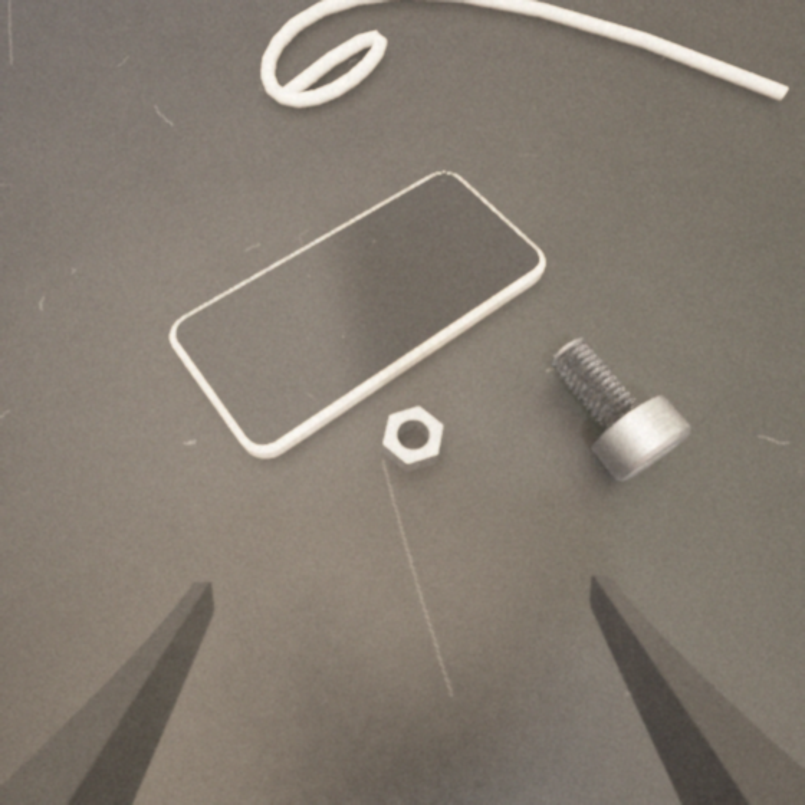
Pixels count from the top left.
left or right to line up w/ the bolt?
right
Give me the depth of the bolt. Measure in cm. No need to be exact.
21cm
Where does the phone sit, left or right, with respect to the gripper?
left
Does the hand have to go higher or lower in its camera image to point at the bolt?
up
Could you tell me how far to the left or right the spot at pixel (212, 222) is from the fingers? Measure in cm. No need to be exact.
left 8cm
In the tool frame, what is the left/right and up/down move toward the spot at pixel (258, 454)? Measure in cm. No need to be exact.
left 5cm and up 0cm
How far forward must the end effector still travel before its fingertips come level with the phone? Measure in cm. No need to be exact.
12cm
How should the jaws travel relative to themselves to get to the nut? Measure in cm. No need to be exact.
right 1cm, up 1cm and forward 9cm
